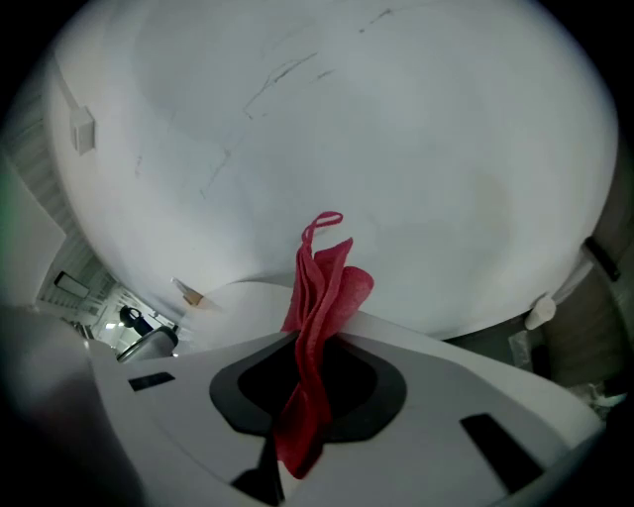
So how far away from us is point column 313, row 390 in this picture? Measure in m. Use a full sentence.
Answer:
From the look of it, point column 313, row 390 is 0.084 meters from the camera.
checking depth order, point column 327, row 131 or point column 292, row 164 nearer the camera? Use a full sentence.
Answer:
Comparing point column 327, row 131 and point column 292, row 164, the smaller distance from the camera belongs to point column 327, row 131.
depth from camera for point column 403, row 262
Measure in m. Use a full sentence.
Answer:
The camera is separated from point column 403, row 262 by 0.203 meters.
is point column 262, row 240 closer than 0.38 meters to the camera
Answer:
Yes.
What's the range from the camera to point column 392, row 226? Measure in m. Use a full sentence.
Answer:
The distance between the lens and point column 392, row 226 is 0.166 meters.
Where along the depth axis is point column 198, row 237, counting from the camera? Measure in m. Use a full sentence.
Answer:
The distance from the camera to point column 198, row 237 comes out to 0.248 meters.
